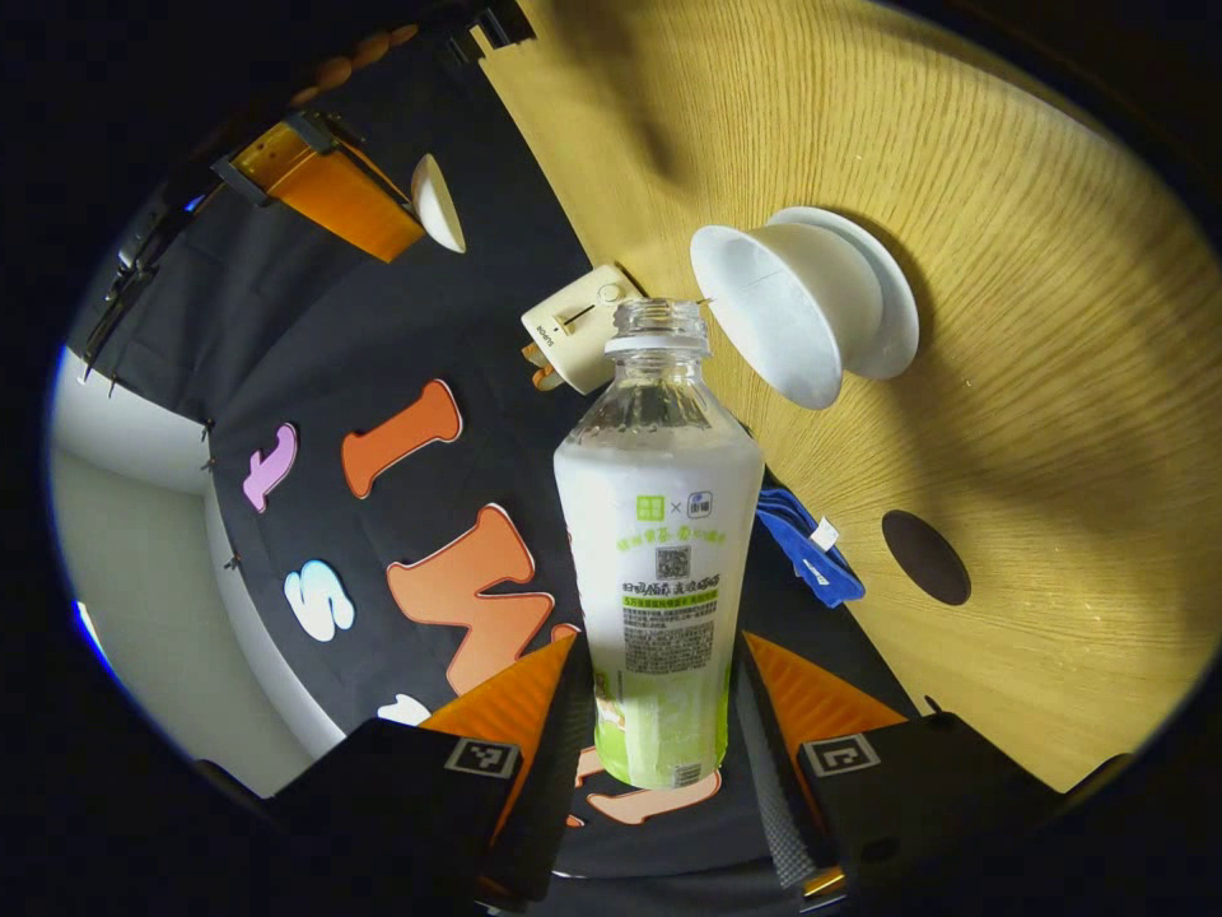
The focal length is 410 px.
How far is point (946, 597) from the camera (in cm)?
22.4
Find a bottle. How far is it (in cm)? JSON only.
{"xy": [658, 535], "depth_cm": 9.1}
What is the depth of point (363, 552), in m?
0.67
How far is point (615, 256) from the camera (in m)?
0.45
